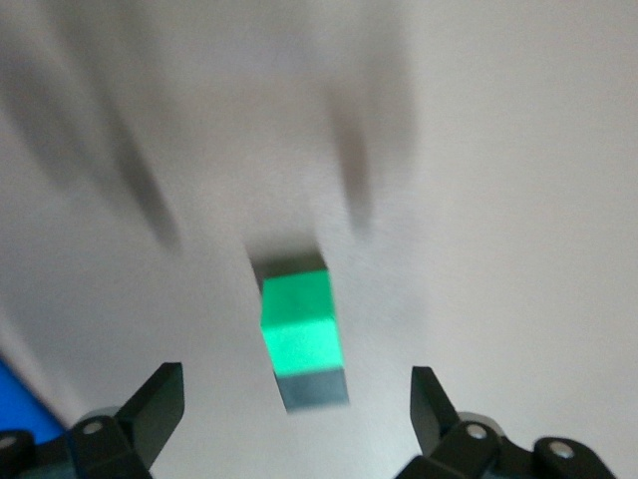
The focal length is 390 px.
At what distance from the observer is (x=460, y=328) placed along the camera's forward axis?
0.21 meters

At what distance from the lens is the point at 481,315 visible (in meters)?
0.21

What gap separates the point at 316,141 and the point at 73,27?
8.8 cm

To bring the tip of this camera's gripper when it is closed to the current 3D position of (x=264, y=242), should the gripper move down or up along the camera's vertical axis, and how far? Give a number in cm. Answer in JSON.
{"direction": "up", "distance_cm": 6.3}

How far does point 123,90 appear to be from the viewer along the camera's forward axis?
136mm

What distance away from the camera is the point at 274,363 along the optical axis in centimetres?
16.6

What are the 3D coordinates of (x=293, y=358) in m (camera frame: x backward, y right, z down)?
(-0.165, -0.012, 0.049)

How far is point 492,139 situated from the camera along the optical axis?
0.15m

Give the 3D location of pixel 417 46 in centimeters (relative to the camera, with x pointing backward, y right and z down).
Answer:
(-13.3, 3.3, -6.8)

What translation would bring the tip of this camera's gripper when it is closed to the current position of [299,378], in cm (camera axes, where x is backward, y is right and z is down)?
(-2.9, -0.1, 0.5)

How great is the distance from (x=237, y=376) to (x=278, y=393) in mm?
28

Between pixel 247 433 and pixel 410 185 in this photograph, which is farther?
pixel 247 433

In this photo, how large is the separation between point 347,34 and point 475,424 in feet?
0.42

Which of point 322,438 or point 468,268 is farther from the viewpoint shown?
point 322,438

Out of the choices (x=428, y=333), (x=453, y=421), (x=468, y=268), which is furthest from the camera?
(x=428, y=333)

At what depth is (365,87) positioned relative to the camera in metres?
0.14

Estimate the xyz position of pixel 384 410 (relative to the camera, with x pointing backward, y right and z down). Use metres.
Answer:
(-0.252, 0.041, 0.109)

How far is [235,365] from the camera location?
0.22 meters

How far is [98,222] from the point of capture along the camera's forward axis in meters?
0.17

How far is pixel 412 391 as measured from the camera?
0.15 meters

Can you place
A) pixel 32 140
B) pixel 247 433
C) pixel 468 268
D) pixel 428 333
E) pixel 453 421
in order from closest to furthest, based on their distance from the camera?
pixel 453 421 → pixel 32 140 → pixel 468 268 → pixel 428 333 → pixel 247 433

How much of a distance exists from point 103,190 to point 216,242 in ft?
0.17

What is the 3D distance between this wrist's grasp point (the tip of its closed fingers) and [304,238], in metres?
0.07

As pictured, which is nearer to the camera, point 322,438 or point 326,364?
point 326,364

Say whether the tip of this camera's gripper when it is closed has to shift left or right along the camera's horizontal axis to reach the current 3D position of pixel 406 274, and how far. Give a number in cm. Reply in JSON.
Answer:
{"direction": "right", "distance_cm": 5.2}

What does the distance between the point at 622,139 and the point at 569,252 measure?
57 mm

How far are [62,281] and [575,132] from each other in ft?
0.77
